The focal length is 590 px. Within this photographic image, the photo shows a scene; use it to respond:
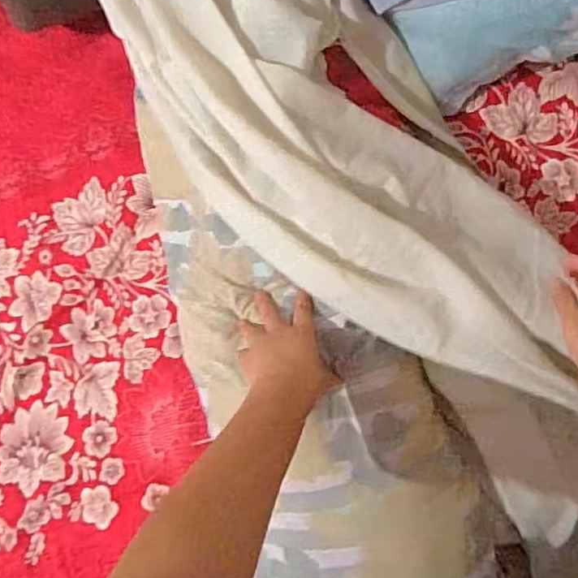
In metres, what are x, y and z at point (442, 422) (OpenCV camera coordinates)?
(0.173, 0.141, 0.657)

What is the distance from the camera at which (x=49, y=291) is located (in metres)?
0.858

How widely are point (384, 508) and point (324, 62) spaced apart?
487 mm

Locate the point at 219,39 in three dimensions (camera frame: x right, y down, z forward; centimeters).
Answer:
(-7.0, -26.5, 59.1)

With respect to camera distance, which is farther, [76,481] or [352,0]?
[76,481]

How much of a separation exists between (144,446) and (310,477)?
0.277 metres

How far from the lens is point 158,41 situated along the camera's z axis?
23.82 inches

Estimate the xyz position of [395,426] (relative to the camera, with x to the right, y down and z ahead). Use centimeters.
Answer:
(11.9, 14.2, 64.5)

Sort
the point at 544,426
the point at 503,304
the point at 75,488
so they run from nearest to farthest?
1. the point at 503,304
2. the point at 544,426
3. the point at 75,488

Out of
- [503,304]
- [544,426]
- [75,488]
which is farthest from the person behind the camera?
[75,488]

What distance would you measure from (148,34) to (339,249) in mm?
309

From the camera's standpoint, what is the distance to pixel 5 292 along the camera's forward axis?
2.852 ft

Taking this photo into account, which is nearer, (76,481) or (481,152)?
(481,152)

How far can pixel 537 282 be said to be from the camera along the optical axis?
0.618m

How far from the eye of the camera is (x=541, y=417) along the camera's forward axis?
67.8cm

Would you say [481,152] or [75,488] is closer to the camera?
[481,152]

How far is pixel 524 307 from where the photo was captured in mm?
613

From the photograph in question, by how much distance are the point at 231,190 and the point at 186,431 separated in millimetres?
349

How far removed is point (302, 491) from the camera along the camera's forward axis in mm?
636

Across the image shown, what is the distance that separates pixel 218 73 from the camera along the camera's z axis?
1.958 ft

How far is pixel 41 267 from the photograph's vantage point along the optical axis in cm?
85.8

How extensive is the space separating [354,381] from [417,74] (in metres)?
0.373

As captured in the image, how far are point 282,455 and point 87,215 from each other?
20.15 inches
